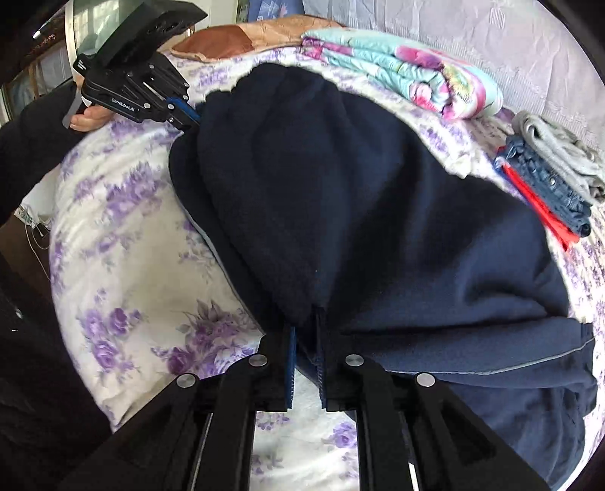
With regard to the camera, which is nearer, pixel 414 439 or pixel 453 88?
pixel 414 439

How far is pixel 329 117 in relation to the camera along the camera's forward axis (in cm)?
16.1

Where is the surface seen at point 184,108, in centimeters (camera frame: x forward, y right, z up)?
(17.0, -11.6, 14.5)

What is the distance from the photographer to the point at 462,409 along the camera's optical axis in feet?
0.151

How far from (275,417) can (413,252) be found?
11.8 centimetres

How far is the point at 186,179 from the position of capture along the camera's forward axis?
5.60 inches

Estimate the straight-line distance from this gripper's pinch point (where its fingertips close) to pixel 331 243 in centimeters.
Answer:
4.7

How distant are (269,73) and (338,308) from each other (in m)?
0.251

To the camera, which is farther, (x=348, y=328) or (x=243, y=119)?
(x=243, y=119)

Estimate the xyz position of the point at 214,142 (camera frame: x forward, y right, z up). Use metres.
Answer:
(0.150, -0.066, 0.086)

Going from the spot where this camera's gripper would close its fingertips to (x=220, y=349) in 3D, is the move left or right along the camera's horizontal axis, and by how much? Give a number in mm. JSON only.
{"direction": "left", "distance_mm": 43}

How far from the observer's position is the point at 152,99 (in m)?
0.137

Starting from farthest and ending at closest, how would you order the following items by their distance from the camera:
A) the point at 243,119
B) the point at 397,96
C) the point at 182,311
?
1. the point at 397,96
2. the point at 243,119
3. the point at 182,311

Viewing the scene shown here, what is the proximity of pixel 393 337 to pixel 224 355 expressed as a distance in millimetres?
87

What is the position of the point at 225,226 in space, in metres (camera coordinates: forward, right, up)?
(0.128, -0.044, 0.017)

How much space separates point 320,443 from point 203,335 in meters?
0.084

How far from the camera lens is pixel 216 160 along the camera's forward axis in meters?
0.142

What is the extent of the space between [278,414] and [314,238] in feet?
0.319

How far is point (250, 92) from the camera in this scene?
186 mm

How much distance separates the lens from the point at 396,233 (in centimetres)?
13.3

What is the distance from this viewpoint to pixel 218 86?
0.280m

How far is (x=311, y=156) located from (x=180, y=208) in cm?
9.6

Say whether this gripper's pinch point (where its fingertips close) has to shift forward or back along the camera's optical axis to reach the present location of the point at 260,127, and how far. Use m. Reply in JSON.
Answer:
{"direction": "forward", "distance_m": 0.033}

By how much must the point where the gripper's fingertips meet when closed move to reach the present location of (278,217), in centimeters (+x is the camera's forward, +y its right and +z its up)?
(0.3, -1.6, 5.9)

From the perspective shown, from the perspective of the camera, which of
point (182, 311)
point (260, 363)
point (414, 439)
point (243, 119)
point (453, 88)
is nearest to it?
point (414, 439)

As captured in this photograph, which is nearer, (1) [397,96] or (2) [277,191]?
(2) [277,191]

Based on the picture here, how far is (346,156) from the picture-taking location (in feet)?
0.504
